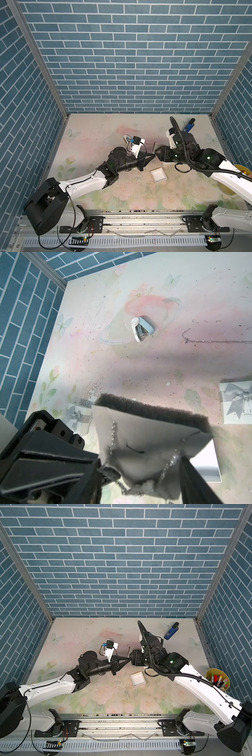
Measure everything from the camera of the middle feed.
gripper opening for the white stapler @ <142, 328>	0.049 meters
